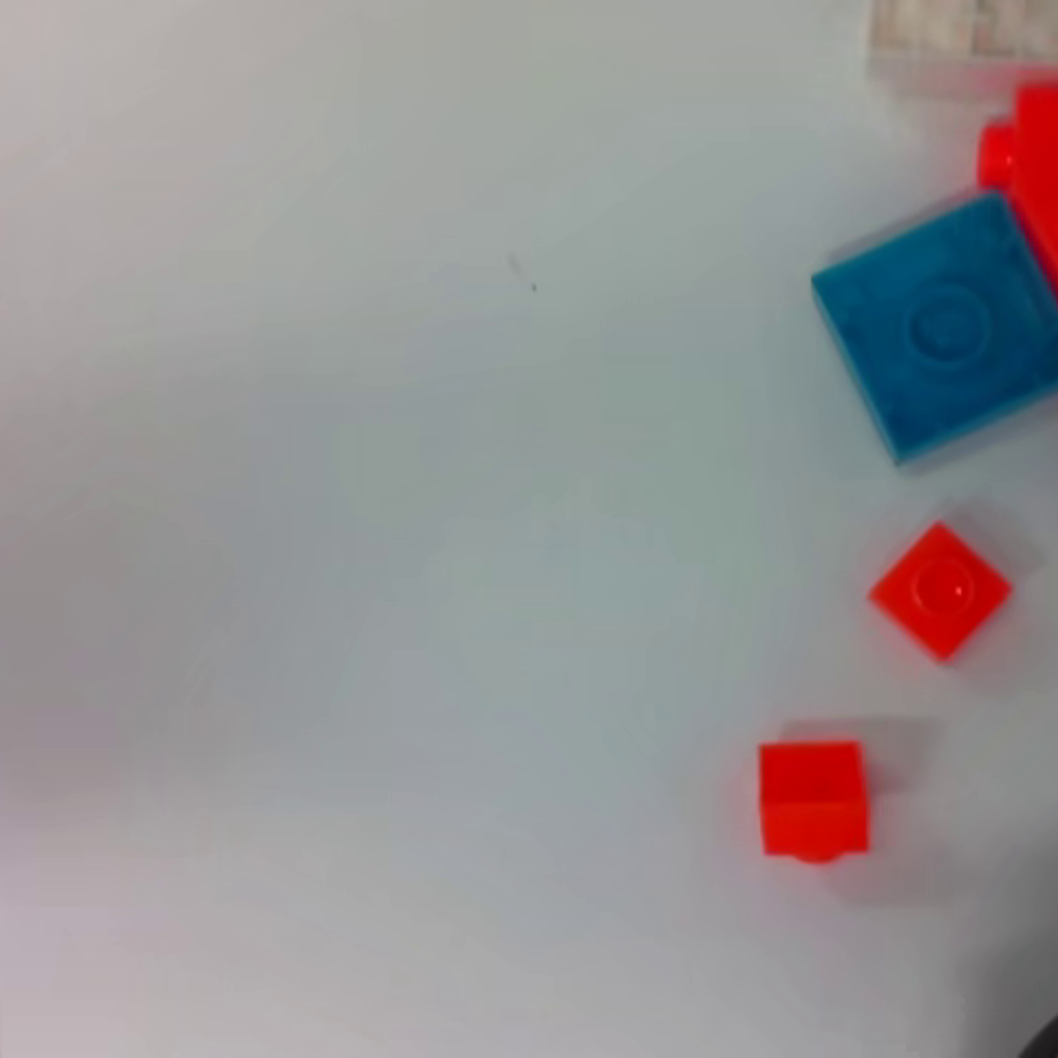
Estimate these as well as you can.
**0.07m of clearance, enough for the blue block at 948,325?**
yes

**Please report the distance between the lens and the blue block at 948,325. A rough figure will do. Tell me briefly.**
Along the camera's viewing axis, the blue block at 948,325 is 0.21m out.

